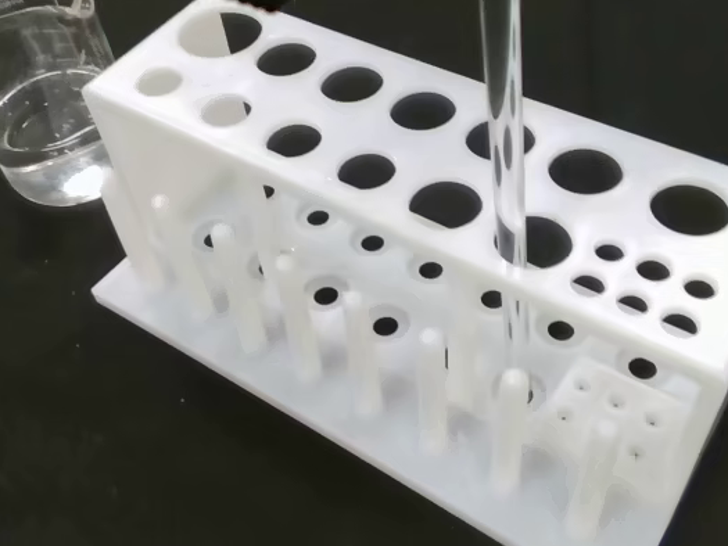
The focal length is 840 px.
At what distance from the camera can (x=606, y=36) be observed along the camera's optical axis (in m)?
0.43

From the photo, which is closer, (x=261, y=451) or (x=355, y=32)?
(x=261, y=451)

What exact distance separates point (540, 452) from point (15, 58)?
0.24 metres

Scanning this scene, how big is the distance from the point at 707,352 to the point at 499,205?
0.06 meters

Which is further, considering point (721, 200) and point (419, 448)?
point (419, 448)

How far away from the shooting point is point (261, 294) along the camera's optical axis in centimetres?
31.2

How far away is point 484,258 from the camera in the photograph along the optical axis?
23.0 cm

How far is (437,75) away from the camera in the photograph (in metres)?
0.28

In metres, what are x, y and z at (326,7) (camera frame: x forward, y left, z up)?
(0.467, 0.021, 0.147)

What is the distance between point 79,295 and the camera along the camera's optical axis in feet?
1.15

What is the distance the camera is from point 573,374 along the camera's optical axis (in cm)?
28.8

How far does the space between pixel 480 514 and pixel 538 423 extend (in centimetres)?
3.6

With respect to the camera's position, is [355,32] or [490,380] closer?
[490,380]

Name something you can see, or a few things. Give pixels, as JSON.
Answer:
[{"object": "white plastic test tube rack", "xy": [480, 340]}, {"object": "glass rod", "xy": [506, 132]}]

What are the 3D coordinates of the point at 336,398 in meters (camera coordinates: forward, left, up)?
(0.303, 0.010, -0.045)

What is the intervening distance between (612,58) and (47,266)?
28.3 cm

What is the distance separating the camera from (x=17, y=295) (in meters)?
0.35

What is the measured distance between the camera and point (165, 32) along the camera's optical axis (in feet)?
1.02
